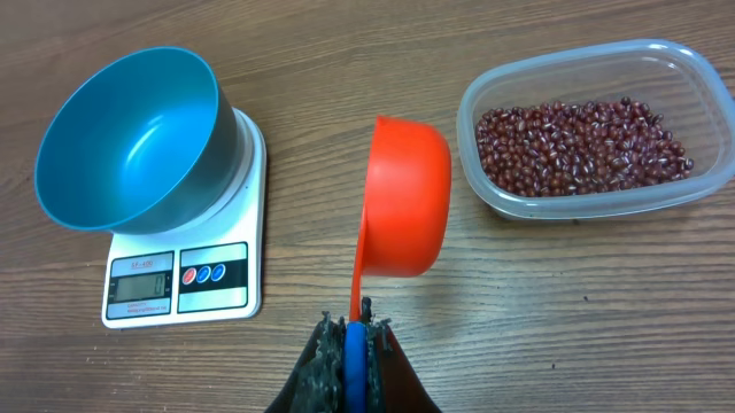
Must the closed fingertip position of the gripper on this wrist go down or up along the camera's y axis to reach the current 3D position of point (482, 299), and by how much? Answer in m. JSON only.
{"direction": "down", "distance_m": 0.037}

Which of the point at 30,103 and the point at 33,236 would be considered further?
the point at 30,103

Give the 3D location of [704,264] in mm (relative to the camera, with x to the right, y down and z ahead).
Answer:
(235, 41, 256)

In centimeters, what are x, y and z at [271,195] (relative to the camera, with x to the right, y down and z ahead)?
(-8.9, -0.9, 35.9)

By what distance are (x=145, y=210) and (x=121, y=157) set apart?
14.4cm

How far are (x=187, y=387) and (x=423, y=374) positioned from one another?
0.636ft

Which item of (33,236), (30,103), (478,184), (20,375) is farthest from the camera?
(30,103)

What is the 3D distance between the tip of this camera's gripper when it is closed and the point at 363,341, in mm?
16

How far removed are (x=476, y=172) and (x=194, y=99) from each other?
10.76 inches

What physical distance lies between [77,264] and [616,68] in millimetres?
515

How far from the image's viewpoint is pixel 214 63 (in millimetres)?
454

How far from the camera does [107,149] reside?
350 millimetres

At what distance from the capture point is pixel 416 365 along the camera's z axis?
273 mm

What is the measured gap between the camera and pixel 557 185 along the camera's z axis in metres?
0.25

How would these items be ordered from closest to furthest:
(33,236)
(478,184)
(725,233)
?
(478,184)
(725,233)
(33,236)

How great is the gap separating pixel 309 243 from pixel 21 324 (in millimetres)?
308

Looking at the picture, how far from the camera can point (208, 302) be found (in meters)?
0.31

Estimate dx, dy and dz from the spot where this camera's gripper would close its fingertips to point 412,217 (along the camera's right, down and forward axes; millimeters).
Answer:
(16, -31, 27)

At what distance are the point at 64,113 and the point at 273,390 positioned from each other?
29.4cm

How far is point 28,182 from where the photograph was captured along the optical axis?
447 mm

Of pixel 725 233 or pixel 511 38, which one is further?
pixel 511 38

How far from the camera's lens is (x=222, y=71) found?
44.5 centimetres

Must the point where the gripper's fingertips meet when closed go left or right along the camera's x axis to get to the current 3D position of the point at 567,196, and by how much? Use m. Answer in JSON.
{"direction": "right", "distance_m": 0.124}

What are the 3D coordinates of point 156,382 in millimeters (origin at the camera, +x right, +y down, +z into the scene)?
(-176, 151, 313)

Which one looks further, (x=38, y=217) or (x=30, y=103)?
(x=30, y=103)

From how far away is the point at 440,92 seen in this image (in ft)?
1.19

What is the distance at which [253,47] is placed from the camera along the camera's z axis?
0.45 m
